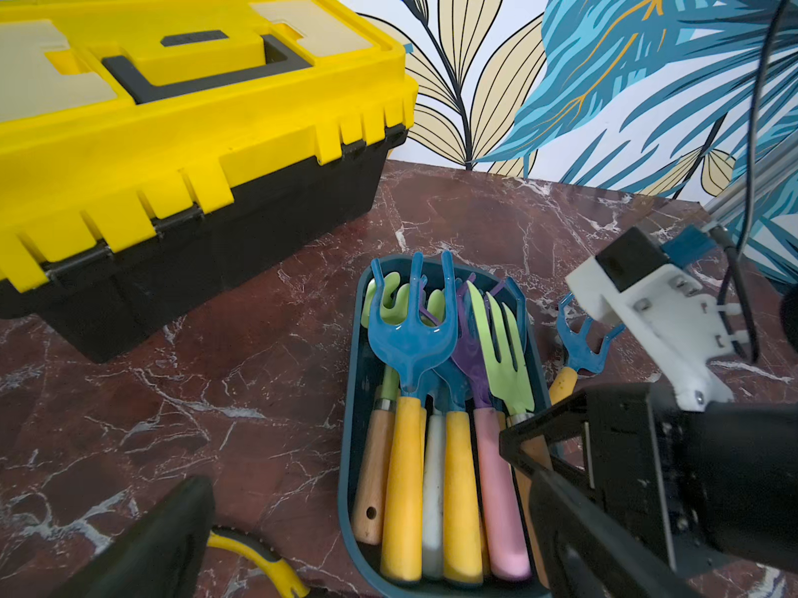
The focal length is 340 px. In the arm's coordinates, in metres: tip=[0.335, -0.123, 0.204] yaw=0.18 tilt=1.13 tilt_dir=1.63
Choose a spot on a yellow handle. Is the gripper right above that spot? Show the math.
Yellow handle: pixel (576, 347)
Where the gripper would land: (306, 538)
Offset right in the image ≈ 0.278 m
Offset up in the image ≈ 0.168 m
Image right, in the arm's axes = (cos(yaw), sin(yaw)) = (cos(0.18), sin(0.18)) = (0.984, 0.179)
Image up, in the arm's axes = (-sin(yaw), cos(yaw)) = (-0.179, 0.984)
Move = offset right × image right + offset up × image up = 0.278 × (0.984, 0.179) + 0.168 × (-0.179, 0.984) = (0.243, 0.215) m
Goal = tip + move = (0.335, -0.123) + (0.243, 0.215) = (0.578, 0.092) m
Length of the move = √(0.243² + 0.215²) = 0.324 m
Lined up (within 0.02 m)? 0.324 ≥ 0.02, so no
